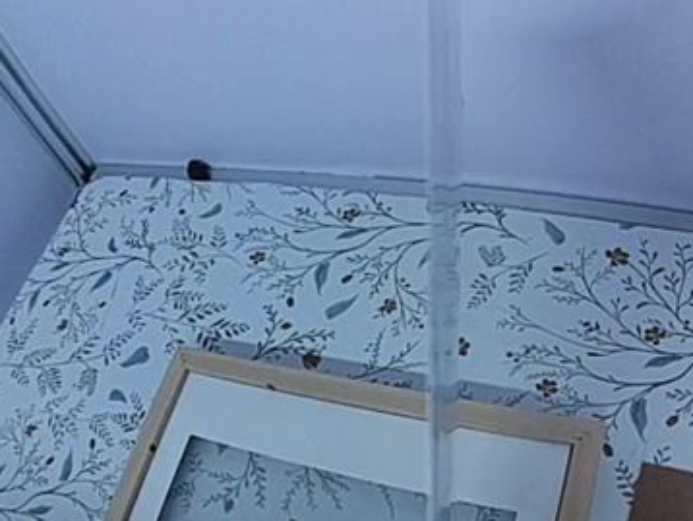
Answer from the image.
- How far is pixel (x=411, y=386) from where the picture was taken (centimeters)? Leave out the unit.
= 47.6
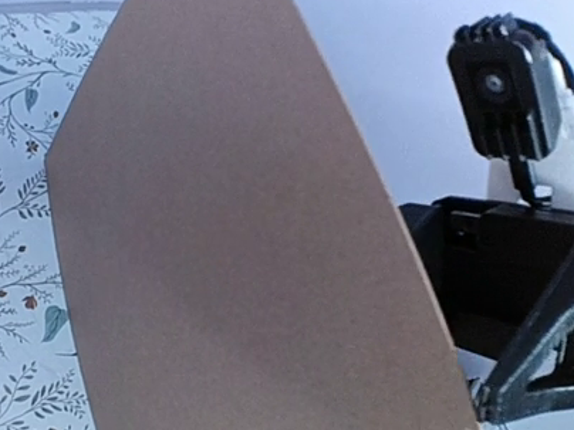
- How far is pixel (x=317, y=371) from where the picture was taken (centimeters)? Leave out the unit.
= 16.8
